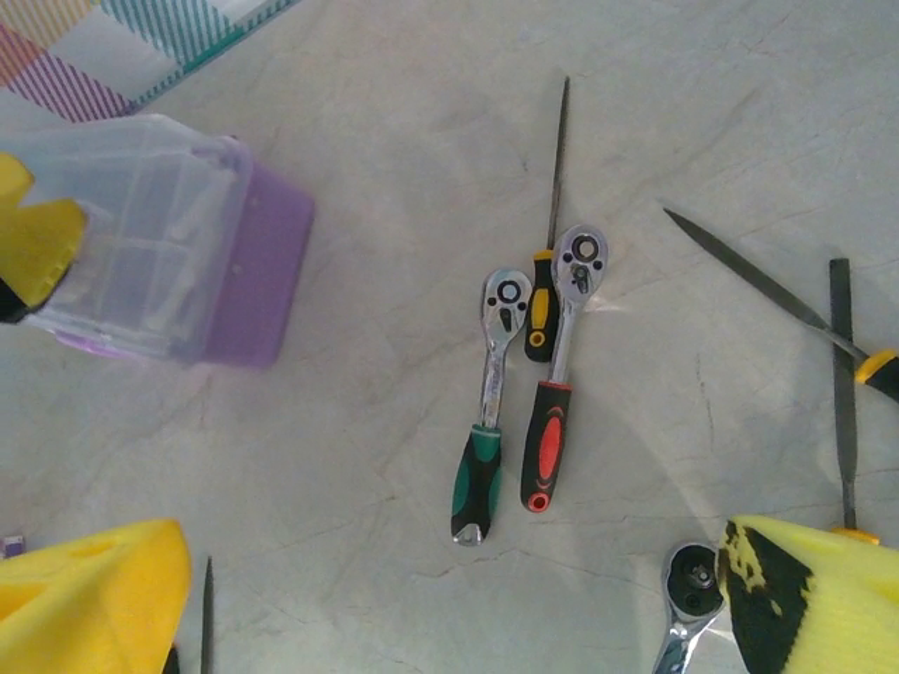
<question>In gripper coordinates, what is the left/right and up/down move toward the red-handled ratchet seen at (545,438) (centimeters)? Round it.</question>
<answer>right 5, then down 10</answer>
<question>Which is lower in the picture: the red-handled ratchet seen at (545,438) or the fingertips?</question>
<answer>the fingertips</answer>
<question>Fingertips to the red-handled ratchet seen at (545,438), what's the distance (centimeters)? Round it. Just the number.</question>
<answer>19</answer>
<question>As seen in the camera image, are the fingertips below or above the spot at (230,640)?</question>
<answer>above</answer>
